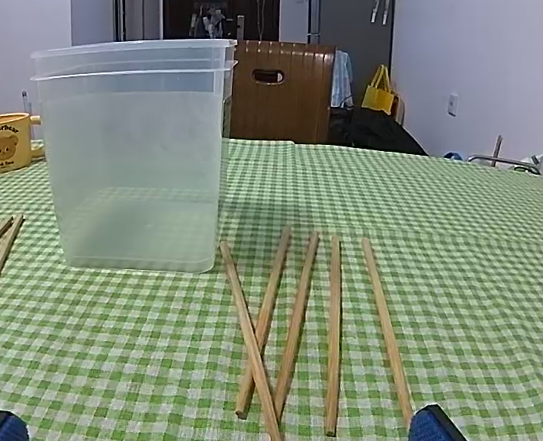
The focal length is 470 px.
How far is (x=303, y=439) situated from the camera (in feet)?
0.710

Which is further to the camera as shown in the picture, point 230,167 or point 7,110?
point 7,110

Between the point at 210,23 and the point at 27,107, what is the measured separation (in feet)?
8.167

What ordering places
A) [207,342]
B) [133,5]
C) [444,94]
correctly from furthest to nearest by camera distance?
[133,5] → [444,94] → [207,342]

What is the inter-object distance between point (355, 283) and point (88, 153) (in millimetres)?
227

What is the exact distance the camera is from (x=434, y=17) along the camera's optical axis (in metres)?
2.114

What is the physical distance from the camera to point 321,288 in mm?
356

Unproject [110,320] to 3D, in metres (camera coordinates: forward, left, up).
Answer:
(0.299, 0.108, -0.066)

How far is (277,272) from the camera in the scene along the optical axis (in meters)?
0.365

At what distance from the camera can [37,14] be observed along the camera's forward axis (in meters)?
2.436

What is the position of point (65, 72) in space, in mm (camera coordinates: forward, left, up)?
(297, 140, 108)

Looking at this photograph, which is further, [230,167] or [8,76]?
[8,76]

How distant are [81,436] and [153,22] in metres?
4.682

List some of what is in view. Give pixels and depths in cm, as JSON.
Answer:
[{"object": "container", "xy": [139, 161], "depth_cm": 32.9}]

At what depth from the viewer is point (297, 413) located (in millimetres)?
232

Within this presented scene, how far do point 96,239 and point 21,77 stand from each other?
279.6 centimetres

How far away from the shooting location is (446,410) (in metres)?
0.237

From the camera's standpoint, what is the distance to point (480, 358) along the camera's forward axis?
0.930ft
